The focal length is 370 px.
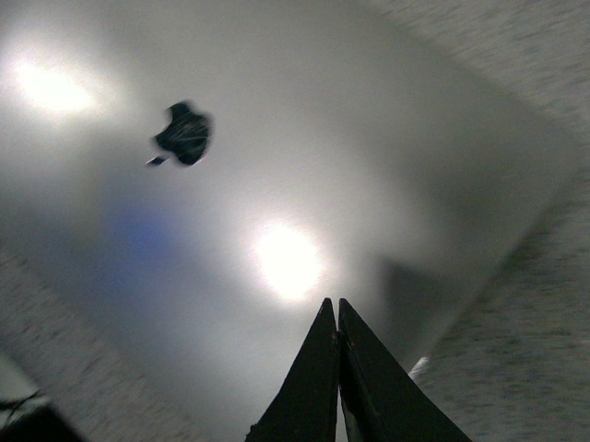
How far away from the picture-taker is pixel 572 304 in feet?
0.53

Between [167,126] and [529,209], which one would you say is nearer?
[529,209]

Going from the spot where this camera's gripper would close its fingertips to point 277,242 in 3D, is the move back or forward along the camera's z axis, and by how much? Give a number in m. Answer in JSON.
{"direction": "forward", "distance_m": 0.077}

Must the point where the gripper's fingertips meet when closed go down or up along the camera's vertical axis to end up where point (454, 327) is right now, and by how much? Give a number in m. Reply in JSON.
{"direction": "down", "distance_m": 0.024}

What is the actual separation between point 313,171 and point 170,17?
0.12m

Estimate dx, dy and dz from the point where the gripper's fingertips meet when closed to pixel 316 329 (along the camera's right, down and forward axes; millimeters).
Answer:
(-3, 1, -17)

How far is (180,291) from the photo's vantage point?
19.0 cm

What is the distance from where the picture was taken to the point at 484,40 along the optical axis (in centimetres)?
17.4

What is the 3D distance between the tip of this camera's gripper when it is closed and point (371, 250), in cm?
7.3

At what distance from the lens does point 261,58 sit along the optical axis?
0.19 metres

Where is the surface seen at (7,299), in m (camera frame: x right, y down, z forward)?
(-0.183, 0.047, 0.231)

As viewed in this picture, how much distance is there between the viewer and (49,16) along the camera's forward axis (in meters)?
0.22

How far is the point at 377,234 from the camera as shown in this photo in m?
0.17

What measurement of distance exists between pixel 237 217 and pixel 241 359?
0.07 meters

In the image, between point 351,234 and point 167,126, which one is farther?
point 167,126

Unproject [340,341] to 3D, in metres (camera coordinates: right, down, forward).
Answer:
(0.010, 0.027, 0.085)

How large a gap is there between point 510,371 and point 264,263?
0.12m

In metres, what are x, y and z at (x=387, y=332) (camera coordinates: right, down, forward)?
(0.042, 0.049, 0.167)

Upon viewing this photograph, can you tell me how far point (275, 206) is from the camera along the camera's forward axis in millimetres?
179

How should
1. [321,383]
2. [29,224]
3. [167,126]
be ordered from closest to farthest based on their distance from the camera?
[321,383], [167,126], [29,224]

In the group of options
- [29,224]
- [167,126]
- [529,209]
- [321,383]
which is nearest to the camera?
[321,383]

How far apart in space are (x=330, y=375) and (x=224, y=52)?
176 mm

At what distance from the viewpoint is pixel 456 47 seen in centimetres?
17.7

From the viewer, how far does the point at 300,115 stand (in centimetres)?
18.0

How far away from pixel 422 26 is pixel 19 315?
288 millimetres

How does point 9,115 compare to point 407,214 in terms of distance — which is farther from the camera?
point 9,115

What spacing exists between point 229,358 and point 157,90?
14.8cm
